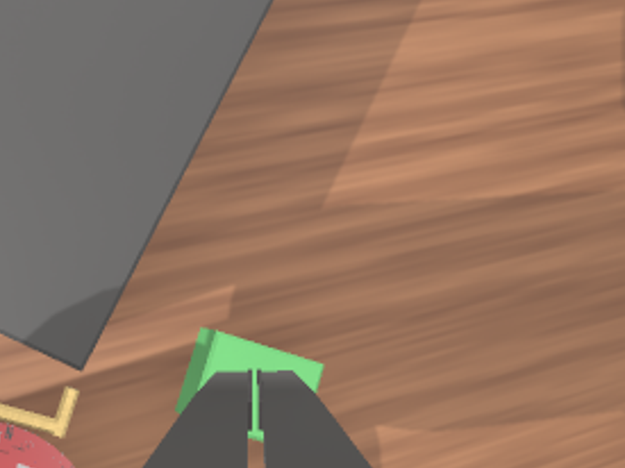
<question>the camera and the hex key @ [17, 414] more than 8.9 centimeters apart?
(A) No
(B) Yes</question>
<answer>B</answer>
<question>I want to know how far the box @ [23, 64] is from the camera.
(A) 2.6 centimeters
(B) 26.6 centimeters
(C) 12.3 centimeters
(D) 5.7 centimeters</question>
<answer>C</answer>
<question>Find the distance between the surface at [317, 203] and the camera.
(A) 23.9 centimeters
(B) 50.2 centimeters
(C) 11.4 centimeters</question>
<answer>A</answer>
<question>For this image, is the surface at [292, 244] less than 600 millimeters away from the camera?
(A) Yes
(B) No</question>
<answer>A</answer>
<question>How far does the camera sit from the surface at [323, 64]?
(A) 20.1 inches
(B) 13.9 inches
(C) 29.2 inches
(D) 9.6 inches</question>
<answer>D</answer>
